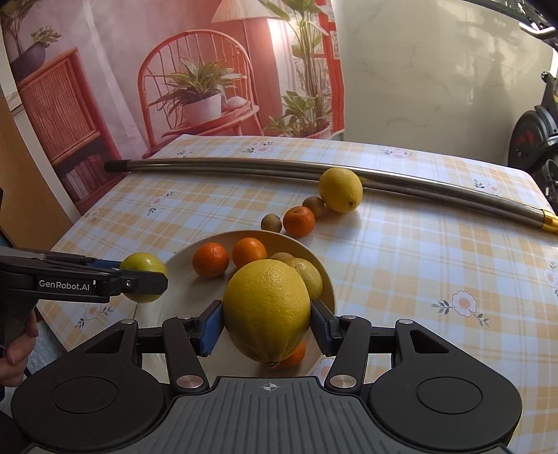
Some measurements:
the table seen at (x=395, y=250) observed depth (metres): 0.271
the large lemon - width (metres): 0.042
far object the large lemon vs the checked tablecloth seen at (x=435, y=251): checked tablecloth
measured depth of the long steel pole (metres): 0.426
